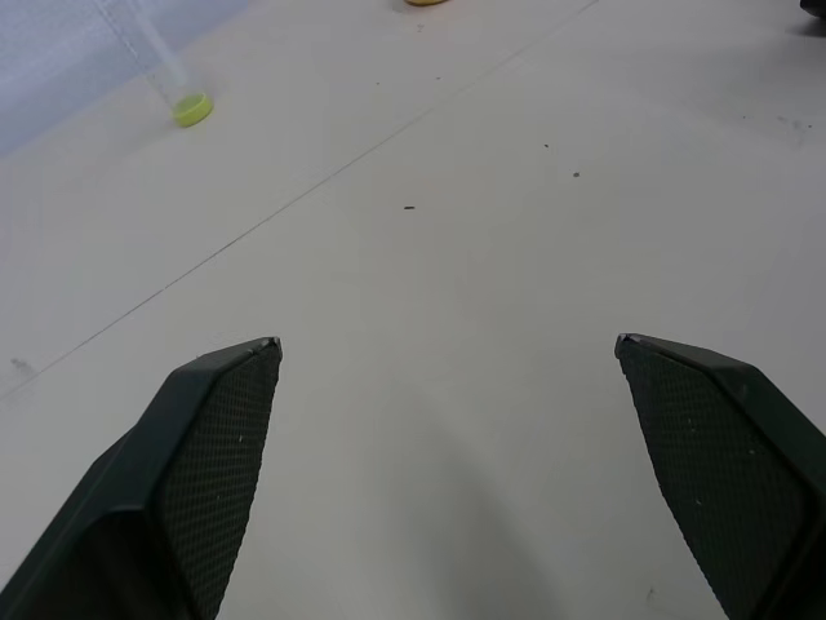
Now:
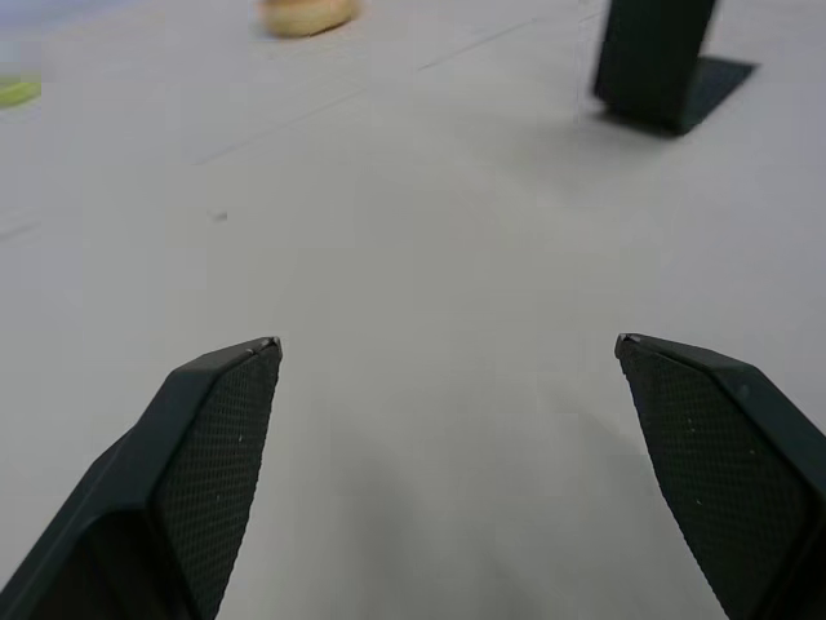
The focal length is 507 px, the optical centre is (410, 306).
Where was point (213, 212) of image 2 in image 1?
[403, 197]
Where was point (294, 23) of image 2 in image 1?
out of view
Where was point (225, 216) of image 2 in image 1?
[416, 200]
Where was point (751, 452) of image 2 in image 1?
on the gripper
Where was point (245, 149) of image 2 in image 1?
[418, 129]
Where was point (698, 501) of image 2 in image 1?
on the gripper
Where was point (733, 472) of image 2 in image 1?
on the gripper
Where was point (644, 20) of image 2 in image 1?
out of view
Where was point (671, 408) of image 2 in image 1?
on the gripper
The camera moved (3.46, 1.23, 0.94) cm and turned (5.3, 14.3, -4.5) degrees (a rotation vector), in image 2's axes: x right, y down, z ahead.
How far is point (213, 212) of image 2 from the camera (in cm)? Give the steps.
Same point in image 1: (403, 197)
Lens distortion: small
Without the rotation = (403, 197) rotated by (-5.3, -14.3, 4.5) degrees = (282, 237)
Shift in x = 282 - 213 = 69 px
Pixels from centre = 282 - 410 = -128 px
Depth = (focal length × move right - pixels from centre × move ahead) / shift = (507 × 3.46 - (-128) × 0.94) / 69 = (1754.22 - (-120.32)) / 69 = 1874.54 / 69 = 27.2 cm
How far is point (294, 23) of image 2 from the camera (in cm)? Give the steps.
Same point in image 1: out of view, so can't triangulate
Estimated depth ≈ 41.8 cm
